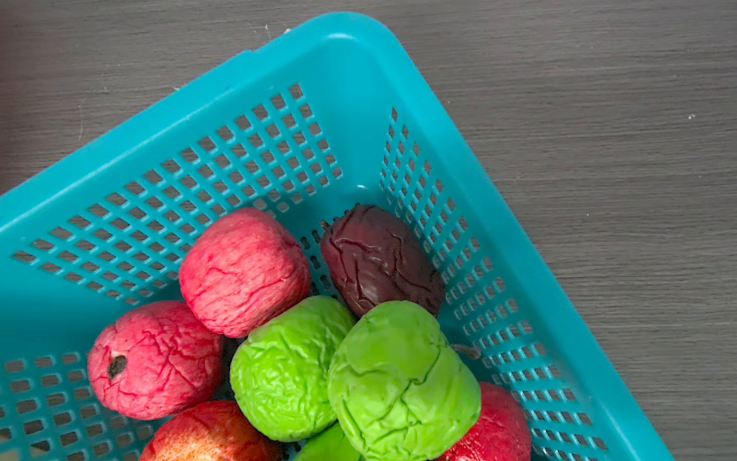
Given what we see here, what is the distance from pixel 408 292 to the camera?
0.211m

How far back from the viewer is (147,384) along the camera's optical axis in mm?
218

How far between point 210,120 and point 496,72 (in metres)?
0.209

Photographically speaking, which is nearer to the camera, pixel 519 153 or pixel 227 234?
pixel 227 234

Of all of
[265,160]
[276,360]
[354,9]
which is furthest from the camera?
[354,9]

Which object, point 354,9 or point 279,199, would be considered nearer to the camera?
point 279,199

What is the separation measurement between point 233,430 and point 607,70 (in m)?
0.334

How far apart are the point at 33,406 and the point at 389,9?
338 millimetres

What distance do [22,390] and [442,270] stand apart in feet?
0.748

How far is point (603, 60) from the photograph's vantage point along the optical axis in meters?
0.288

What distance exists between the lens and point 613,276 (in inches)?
9.69

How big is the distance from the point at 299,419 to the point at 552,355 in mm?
124

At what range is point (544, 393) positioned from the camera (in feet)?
0.572

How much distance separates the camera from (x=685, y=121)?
0.871 feet

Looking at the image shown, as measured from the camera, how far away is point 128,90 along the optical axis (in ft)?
1.159

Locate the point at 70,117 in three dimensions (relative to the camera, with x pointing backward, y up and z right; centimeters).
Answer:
(-35.6, 8.5, -24.2)

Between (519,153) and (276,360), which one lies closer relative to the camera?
(276,360)

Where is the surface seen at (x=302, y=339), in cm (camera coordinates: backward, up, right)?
(-20.0, -5.2, -3.2)

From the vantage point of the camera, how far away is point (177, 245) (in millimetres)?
251

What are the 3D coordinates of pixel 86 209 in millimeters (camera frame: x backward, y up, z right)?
(-205, 8, -134)

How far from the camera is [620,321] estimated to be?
0.782 ft

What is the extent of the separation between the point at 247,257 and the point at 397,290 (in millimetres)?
83

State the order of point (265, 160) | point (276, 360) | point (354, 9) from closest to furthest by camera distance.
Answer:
point (276, 360)
point (265, 160)
point (354, 9)
